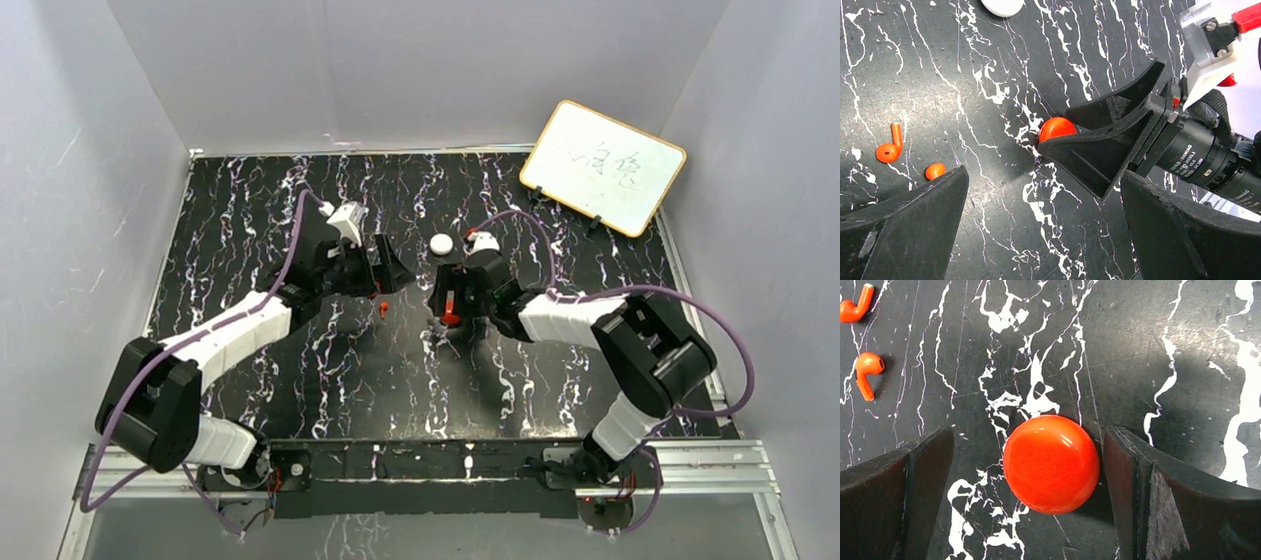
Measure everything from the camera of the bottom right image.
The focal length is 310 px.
Query: I'm about to grab the round red charging case seen at (1050, 463). How wide is it?
A) 8.6 cm B) 15.2 cm C) 4.9 cm
Result: C) 4.9 cm
